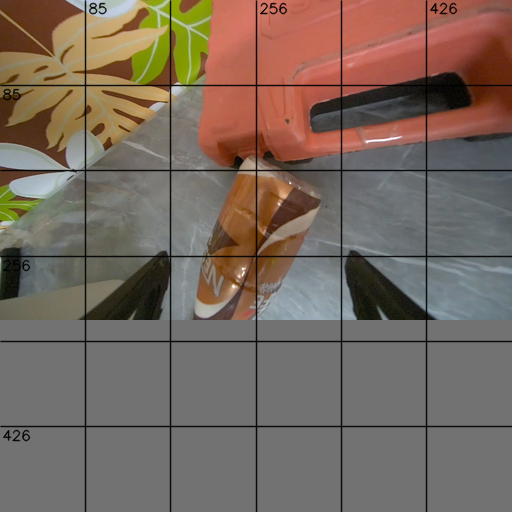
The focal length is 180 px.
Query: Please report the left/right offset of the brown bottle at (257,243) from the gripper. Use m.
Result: Right 0.002 m.
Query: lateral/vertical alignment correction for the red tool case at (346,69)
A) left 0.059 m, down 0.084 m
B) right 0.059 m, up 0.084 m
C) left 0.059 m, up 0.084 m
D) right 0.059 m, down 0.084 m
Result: B
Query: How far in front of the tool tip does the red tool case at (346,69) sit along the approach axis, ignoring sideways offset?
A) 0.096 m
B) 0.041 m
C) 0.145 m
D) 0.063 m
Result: D
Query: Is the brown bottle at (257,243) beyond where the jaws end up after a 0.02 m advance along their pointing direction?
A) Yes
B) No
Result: B
